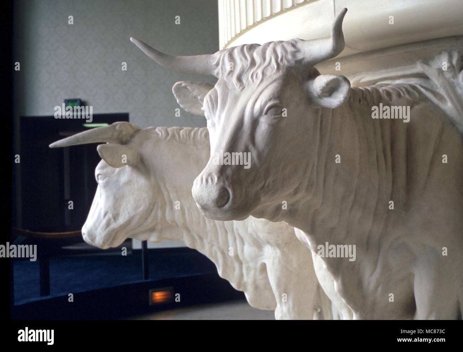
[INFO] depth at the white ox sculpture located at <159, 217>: 3.06 meters
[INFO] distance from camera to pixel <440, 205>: 2.03 meters
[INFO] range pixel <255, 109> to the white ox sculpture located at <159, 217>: 1.28 meters
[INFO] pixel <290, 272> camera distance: 2.83 meters
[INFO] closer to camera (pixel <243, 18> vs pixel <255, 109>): pixel <255, 109>
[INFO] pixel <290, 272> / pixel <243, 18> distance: 1.06 meters
